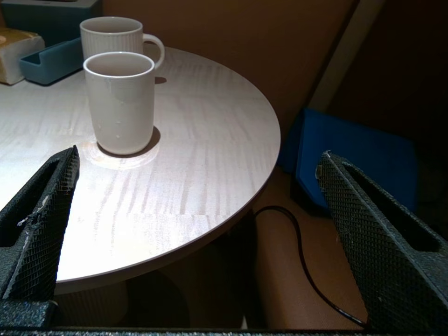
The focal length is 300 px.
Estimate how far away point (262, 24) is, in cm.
65.5
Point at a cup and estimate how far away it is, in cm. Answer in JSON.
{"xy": [120, 102], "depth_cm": 29.7}
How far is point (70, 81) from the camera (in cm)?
49.5
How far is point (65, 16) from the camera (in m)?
0.529
